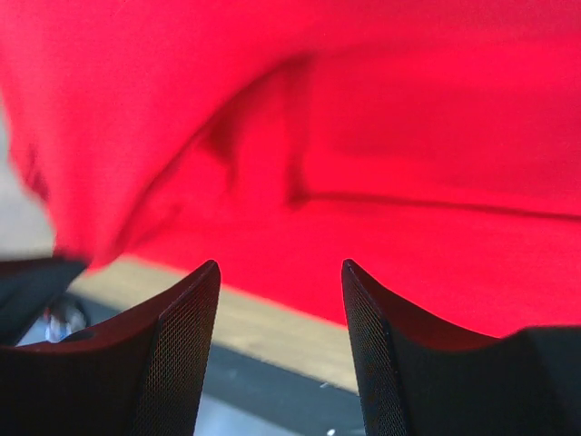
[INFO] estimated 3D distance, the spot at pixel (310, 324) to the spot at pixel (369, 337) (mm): 190
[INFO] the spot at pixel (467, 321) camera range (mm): 215
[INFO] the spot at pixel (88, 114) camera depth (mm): 189
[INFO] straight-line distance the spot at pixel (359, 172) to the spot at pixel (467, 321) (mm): 117
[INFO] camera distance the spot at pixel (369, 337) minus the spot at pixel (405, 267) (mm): -112
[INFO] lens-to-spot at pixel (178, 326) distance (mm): 97
